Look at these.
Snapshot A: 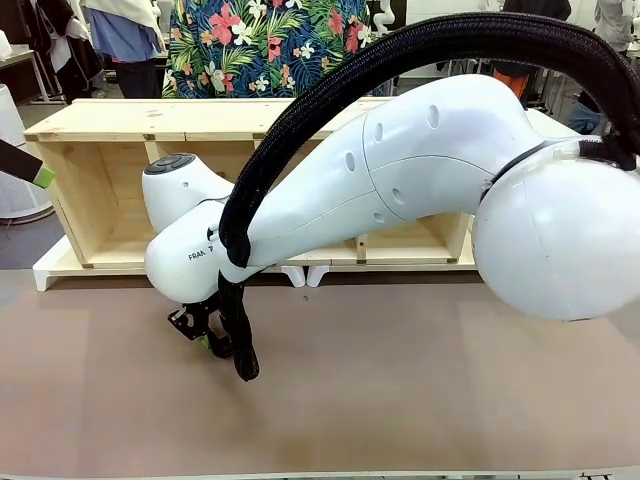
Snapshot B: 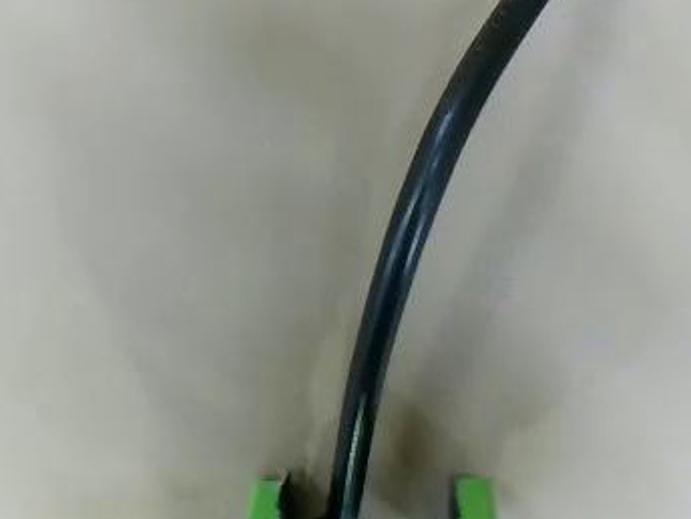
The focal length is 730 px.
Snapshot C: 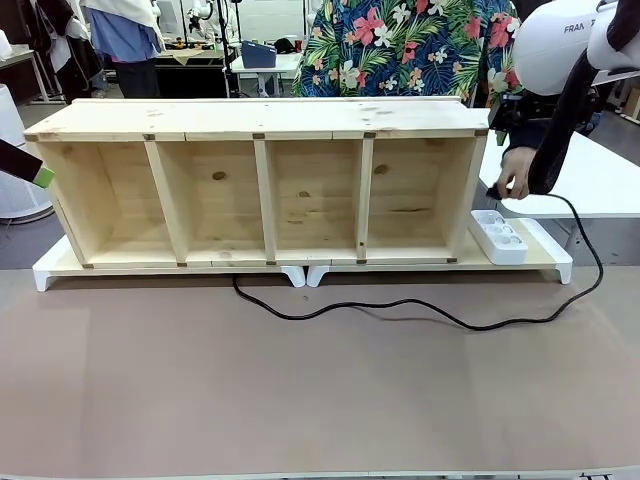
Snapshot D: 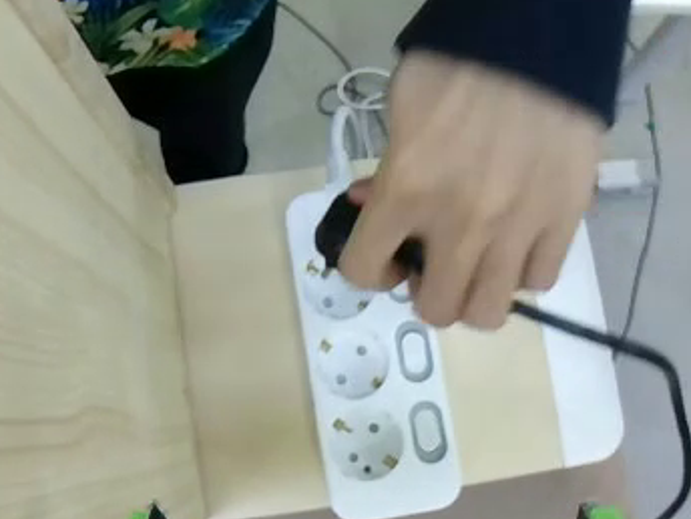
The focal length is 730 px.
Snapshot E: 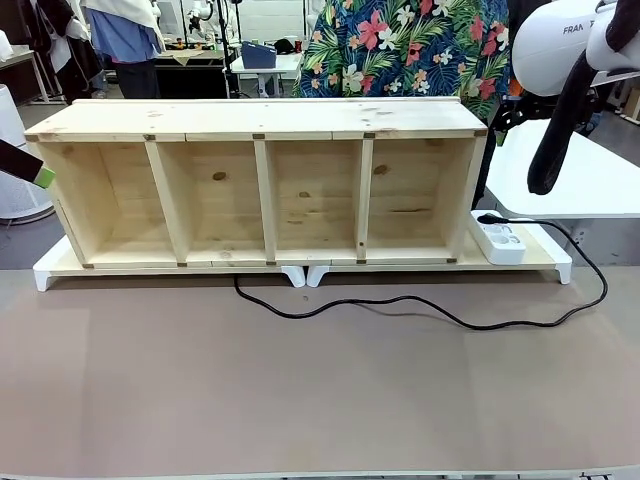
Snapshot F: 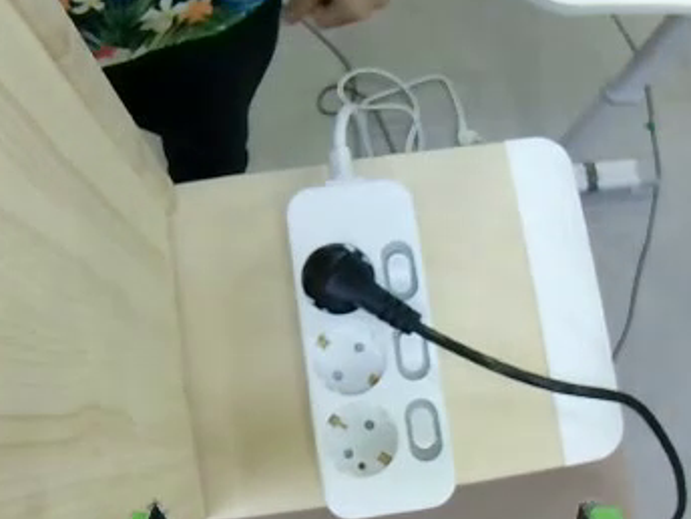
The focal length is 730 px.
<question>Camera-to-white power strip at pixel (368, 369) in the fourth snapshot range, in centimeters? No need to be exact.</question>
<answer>37 cm</answer>
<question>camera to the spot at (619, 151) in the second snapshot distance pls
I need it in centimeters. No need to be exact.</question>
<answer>14 cm</answer>
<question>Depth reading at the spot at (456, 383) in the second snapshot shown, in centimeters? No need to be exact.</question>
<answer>15 cm</answer>
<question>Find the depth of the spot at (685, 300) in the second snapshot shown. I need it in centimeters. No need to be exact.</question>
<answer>14 cm</answer>
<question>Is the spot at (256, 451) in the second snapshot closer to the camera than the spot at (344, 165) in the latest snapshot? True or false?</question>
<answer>true</answer>
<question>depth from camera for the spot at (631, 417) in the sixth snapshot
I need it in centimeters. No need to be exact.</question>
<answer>135 cm</answer>
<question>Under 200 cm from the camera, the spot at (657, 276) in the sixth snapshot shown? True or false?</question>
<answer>true</answer>
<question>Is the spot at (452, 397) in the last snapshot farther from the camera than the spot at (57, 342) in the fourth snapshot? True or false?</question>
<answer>true</answer>
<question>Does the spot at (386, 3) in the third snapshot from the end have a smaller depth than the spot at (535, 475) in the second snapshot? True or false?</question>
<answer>false</answer>
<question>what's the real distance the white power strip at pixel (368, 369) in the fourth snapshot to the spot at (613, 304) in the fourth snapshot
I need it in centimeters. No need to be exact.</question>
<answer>116 cm</answer>
